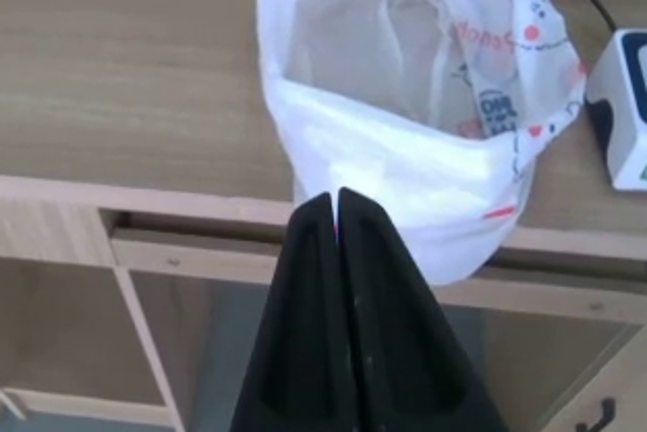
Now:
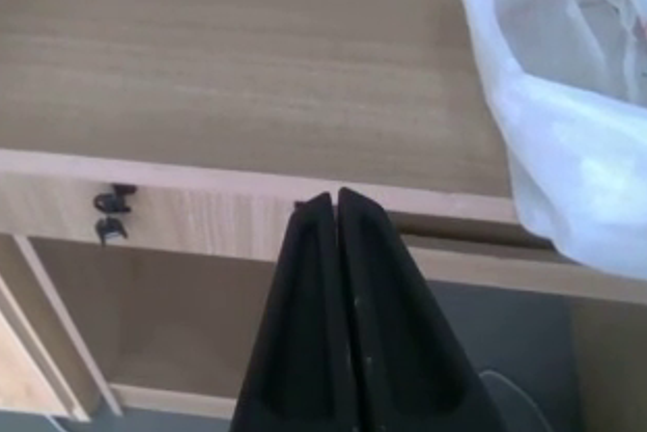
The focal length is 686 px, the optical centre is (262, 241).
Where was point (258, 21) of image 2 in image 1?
[75, 27]
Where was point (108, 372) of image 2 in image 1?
[1, 377]
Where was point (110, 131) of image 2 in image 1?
out of view
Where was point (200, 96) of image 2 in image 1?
[1, 102]
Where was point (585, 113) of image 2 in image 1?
[333, 116]
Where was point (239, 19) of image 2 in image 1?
[57, 25]
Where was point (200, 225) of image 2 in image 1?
[18, 230]
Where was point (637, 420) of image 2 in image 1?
[521, 420]
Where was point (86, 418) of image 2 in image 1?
out of view
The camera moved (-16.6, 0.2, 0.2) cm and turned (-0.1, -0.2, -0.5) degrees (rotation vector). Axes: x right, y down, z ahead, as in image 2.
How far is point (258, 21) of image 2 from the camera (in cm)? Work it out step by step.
Same point in image 1: (75, 27)
Lens distortion: small
With the camera's turn undone = (75, 27) rotated by (0.1, 0.2, 0.5) degrees = (79, 24)
Shift in x = 79 - 258 = -179 px
Pixels from centre = 79 - 262 = -183 px
Depth = (focal length · move right - pixels from centre · move ahead) / shift = (686 · (-16.6) - (-183) · 0.2) / (-179) = (-11387.6 - (-36.6)) / (-179) = -11351 / (-179) = 63.4 cm
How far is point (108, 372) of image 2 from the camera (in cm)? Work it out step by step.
Same point in image 1: (1, 377)
Lens distortion: small
With the camera's turn undone = (1, 377) rotated by (0.1, 0.2, 0.5) degrees = (3, 373)
Shift in x = 3 - 108 = -105 px
Pixels from centre = 3 - 262 = -259 px
Depth = (focal length · move right - pixels from centre · move ahead) / shift = (686 · (-16.6) - (-259) · 0.2) / (-105) = (-11387.6 - (-51.8)) / (-105) = -11335.8 / (-105) = 108.0 cm
